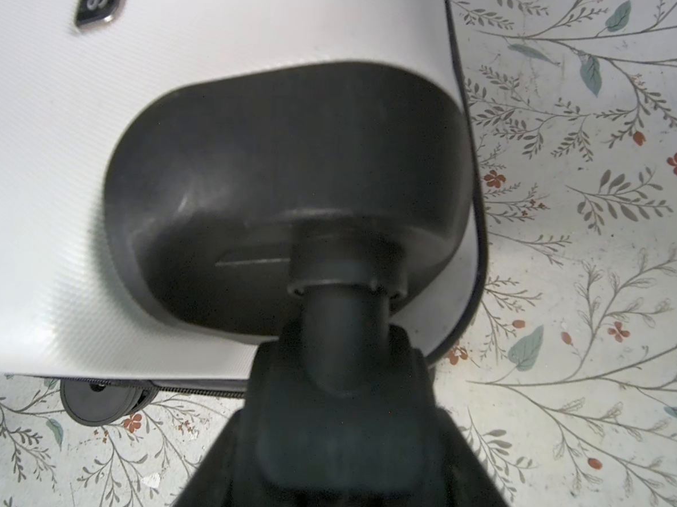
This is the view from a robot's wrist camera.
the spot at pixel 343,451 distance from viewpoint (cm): 7.3
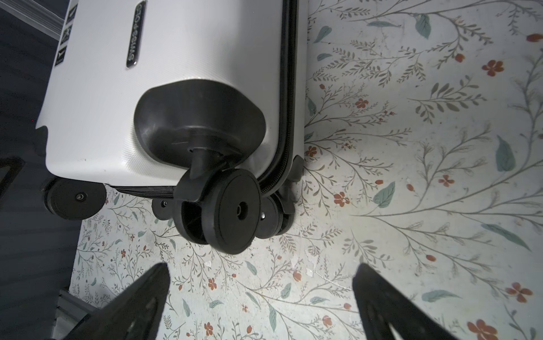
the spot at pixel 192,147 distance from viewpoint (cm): 12.9
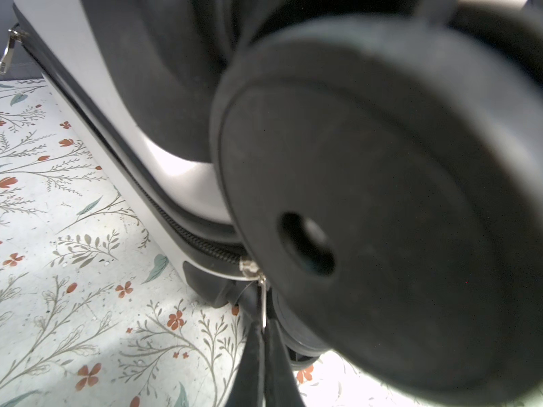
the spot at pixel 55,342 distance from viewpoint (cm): 15.1
